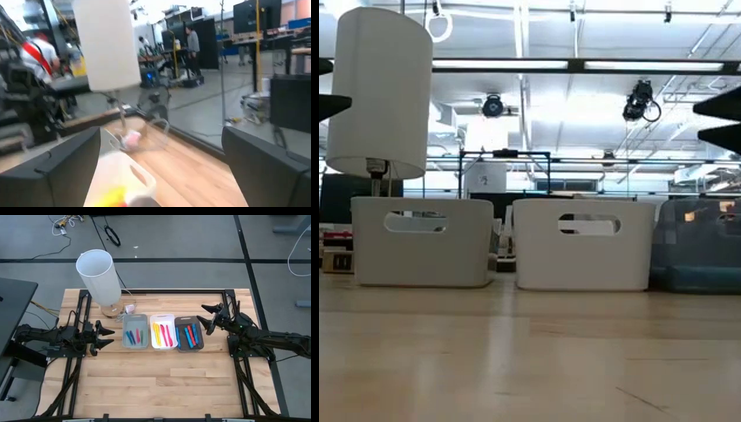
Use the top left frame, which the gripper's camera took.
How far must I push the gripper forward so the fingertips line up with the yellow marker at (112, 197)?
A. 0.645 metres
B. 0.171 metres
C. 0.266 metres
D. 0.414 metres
B. 0.171 metres
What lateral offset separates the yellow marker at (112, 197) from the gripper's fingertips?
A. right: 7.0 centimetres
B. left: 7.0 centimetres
B. left: 7.0 centimetres
